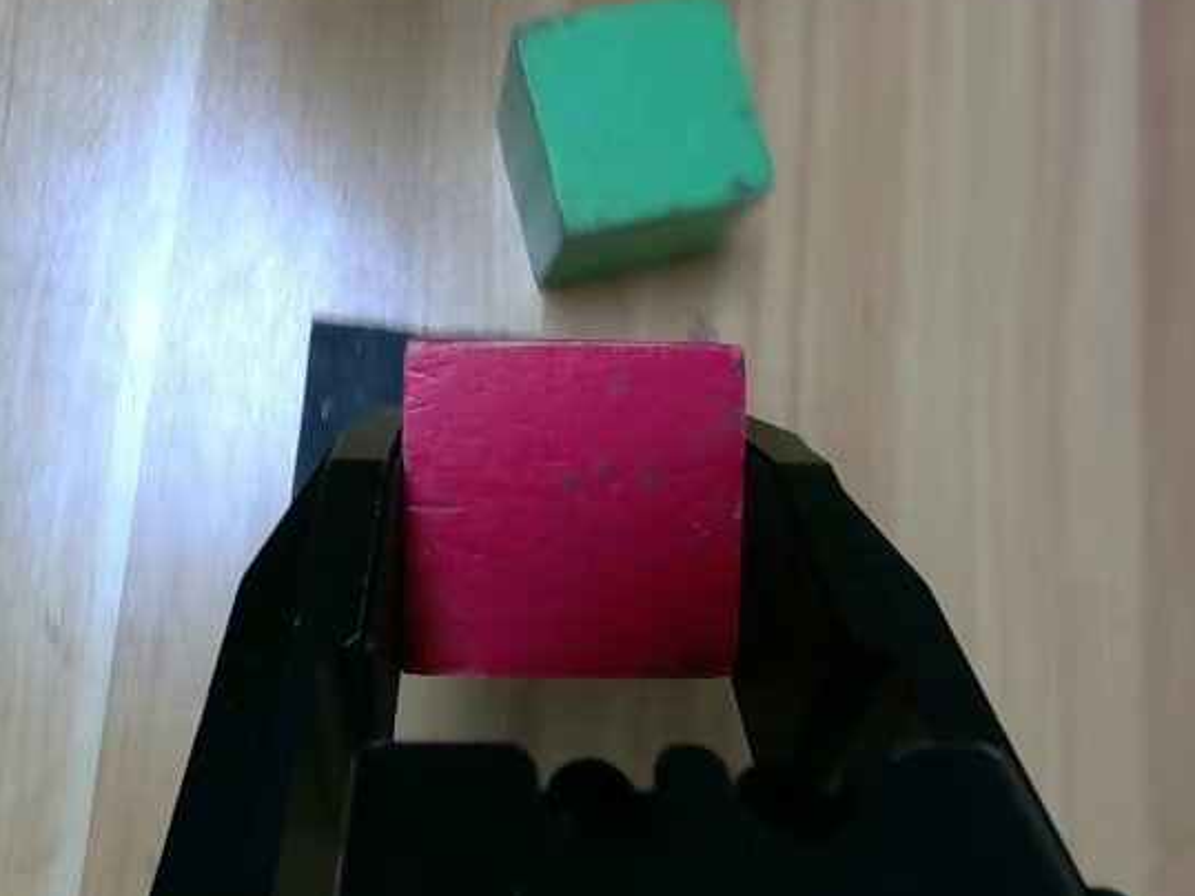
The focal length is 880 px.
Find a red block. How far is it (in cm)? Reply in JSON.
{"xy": [570, 506], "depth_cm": 10.2}
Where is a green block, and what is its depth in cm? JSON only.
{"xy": [635, 129], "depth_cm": 15.9}
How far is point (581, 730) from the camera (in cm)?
18.4
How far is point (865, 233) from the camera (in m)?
0.20
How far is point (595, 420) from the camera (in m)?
0.10
